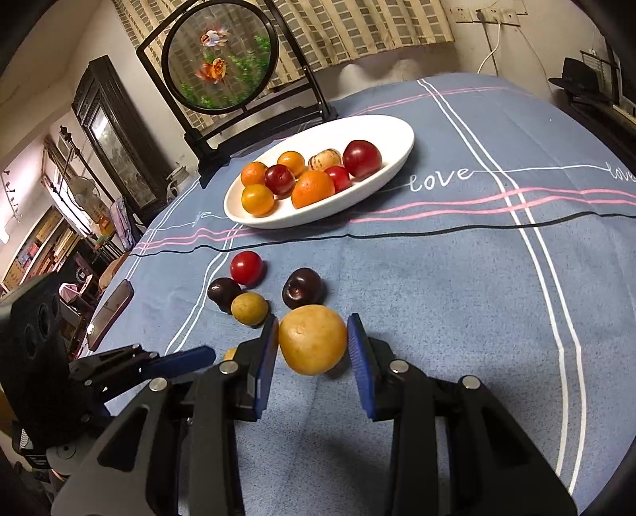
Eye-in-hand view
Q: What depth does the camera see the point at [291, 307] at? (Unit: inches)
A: 6.7
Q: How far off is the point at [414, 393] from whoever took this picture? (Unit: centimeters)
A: 6.3
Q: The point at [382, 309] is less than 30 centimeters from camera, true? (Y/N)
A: Y
